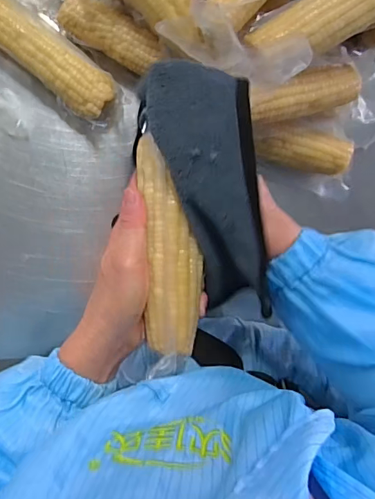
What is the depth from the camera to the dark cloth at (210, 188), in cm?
31.1
